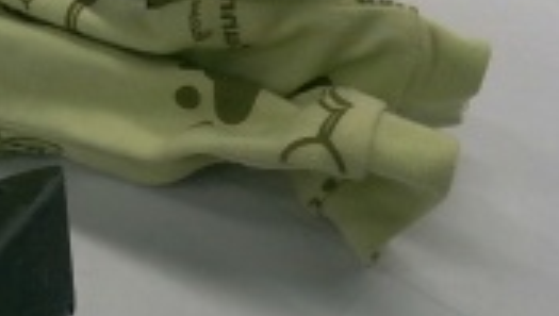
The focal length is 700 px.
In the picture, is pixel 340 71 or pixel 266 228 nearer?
pixel 340 71

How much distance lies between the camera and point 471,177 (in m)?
0.235

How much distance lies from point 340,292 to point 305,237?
0.023 metres

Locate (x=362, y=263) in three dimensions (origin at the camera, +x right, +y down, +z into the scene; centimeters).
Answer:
(2.5, 3.2, 21.0)

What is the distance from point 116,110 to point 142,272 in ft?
0.164

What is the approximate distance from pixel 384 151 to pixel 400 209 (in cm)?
2.7

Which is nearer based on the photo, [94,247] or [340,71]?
[340,71]

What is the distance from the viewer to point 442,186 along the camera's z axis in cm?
16.8

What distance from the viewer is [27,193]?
0.075 m

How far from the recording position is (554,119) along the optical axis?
256 mm

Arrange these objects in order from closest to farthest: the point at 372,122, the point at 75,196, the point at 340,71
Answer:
1. the point at 372,122
2. the point at 340,71
3. the point at 75,196

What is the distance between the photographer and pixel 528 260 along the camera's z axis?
20.9 cm

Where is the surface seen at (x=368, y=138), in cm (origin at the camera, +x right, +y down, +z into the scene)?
(2.1, -0.5, 16.7)

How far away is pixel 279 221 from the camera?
223 millimetres

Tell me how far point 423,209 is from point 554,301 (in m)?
0.049

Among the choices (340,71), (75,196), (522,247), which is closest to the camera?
(340,71)

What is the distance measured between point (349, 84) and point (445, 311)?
69 mm

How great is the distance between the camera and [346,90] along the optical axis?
0.597ft

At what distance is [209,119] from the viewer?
19.6 cm

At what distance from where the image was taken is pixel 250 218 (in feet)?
0.737

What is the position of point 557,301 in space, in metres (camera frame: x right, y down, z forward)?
(0.079, 0.041, 0.198)
